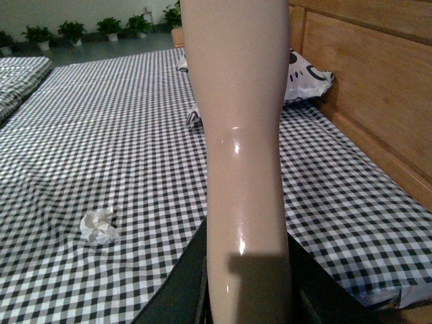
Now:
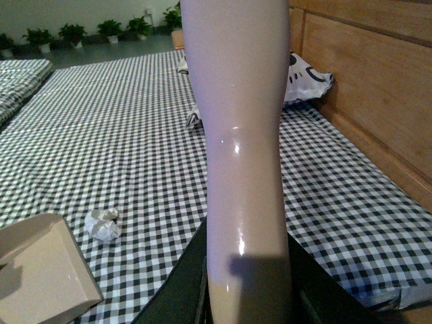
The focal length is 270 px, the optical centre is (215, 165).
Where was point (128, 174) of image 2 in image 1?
[128, 172]
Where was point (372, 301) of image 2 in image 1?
[372, 300]
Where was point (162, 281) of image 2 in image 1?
[162, 280]
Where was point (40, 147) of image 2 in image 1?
[40, 145]
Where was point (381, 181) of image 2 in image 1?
[381, 180]
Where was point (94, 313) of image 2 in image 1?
[95, 311]
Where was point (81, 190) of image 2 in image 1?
[80, 188]
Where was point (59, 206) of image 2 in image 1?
[58, 204]
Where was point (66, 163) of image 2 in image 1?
[65, 161]
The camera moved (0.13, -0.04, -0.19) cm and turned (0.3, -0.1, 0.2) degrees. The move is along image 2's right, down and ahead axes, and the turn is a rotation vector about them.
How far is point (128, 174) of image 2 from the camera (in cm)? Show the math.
Same point in image 1: (128, 172)
Lens distortion: small
Without the rotation = (128, 172) rotated by (-0.3, 0.1, -0.2) degrees = (129, 174)
Shift in x = 129 − 128 = 1 px, too small to triangulate
Depth ≈ 64.1 cm
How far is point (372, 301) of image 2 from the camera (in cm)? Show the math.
Same point in image 1: (372, 300)
Lens distortion: small
Without the rotation = (372, 300) rotated by (-0.3, 0.1, -0.2) degrees = (374, 301)
Shift in x = 374 − 372 = 2 px, too small to triangulate
Depth ≈ 40.1 cm
